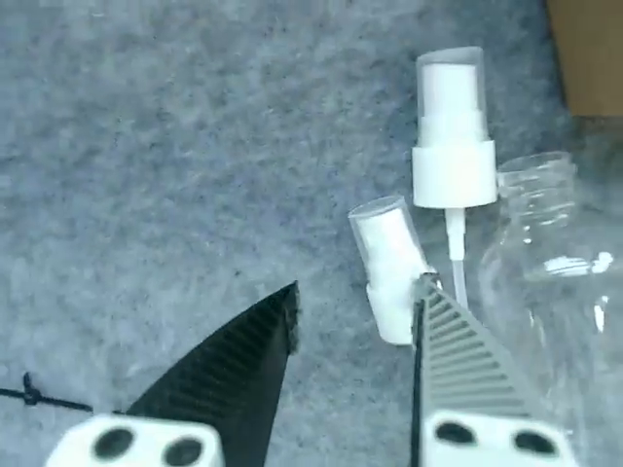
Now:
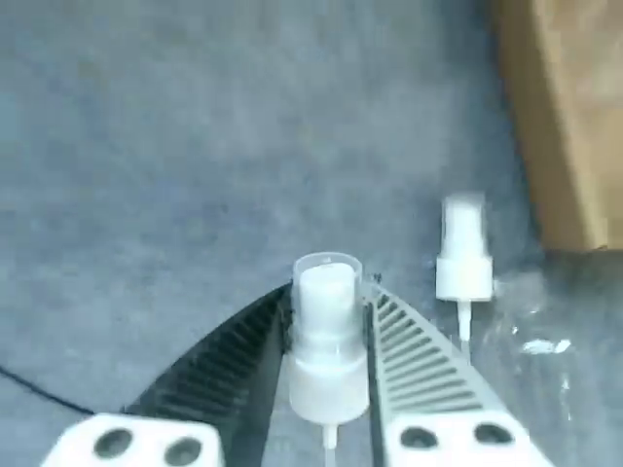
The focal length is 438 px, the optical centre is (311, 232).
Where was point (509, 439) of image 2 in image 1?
on the gripper
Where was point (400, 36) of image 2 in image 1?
out of view
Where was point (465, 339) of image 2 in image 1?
[458, 258]
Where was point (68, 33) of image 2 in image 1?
out of view
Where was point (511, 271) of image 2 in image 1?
[523, 156]
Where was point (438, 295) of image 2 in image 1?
[417, 200]
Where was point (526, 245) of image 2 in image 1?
[544, 117]
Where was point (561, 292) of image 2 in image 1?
[593, 180]
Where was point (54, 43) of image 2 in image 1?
out of view
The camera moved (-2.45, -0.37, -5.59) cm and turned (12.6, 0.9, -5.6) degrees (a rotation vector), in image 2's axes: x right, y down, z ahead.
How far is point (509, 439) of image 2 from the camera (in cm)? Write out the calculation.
Match in image 1: it moves with the camera, so can't triangulate
Depth by eye ≈ 7.3 cm
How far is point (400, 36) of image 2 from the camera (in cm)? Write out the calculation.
Match in image 1: out of view, so can't triangulate
Depth by eye ≈ 18.8 cm
